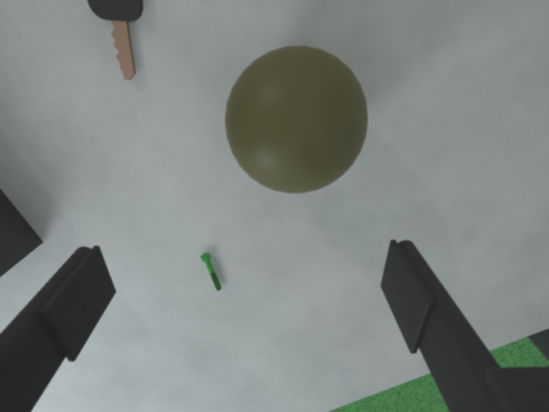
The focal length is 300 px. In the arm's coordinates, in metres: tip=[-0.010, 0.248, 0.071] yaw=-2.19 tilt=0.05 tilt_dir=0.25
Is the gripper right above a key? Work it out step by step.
Key: pixel (121, 29)
Spot straight below the gripper: (259, 189)
Gap right in the image ≈ -0.062 m
Gap up in the image ≈ 0.084 m
Image right, in the arm's axes = (cos(yaw), sin(yaw)) = (cos(-2.19), sin(-2.19)) = (-0.580, -0.814)
Image up, in the arm's axes = (-sin(yaw), cos(yaw)) = (0.814, -0.580)
Move = gap right × image right + gap up × image up = -0.062 × (-0.580, -0.814) + 0.084 × (0.814, -0.580) = (0.104, 0.002) m
Target = tip + move = (-0.010, 0.248) + (0.104, 0.002) = (0.094, 0.250) m
Distance to move = √(0.104² + 0.002²) = 0.104 m
Lined up (within 0.02 m)? 0.104 ≥ 0.02, so no
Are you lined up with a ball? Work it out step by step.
Ball: pixel (296, 119)
Spot straight below the gripper: (259, 189)
Gap right in the image ≈ 0.018 m
Gap up in the image ≈ 0.054 m
Image right, in the arm's axes = (cos(yaw), sin(yaw)) = (cos(-2.19), sin(-2.19)) = (-0.580, -0.814)
Image up, in the arm's axes = (-sin(yaw), cos(yaw)) = (0.814, -0.580)
Move = gap right × image right + gap up × image up = 0.018 × (-0.580, -0.814) + 0.054 × (0.814, -0.580) = (0.034, -0.046) m
Target = tip + move = (-0.010, 0.248) + (0.034, -0.046) = (0.024, 0.202) m
Distance to move = √(0.034² + (-0.046)²) = 0.057 m
Lined up (within 0.02 m)? 0.057 ≥ 0.02, so no
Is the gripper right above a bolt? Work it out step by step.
Bolt: pixel (211, 270)
Spot straight below the gripper: (259, 189)
Gap right in the image ≈ -0.034 m
Gap up in the image ≈ -0.059 m
Image right, in the arm's axes = (cos(yaw), sin(yaw)) = (cos(-2.19), sin(-2.19)) = (-0.580, -0.814)
Image up, in the arm's axes = (-sin(yaw), cos(yaw)) = (0.814, -0.580)
Move = gap right × image right + gap up × image up = -0.034 × (-0.580, -0.814) + (-0.059) × (0.814, -0.580) = (-0.028, 0.062) m
Target = tip + move = (-0.010, 0.248) + (-0.028, 0.062) = (-0.038, 0.310) m
Distance to move = √((-0.028)² + 0.062²) = 0.068 m
Lined up (within 0.02 m)? 0.068 ≥ 0.02, so no
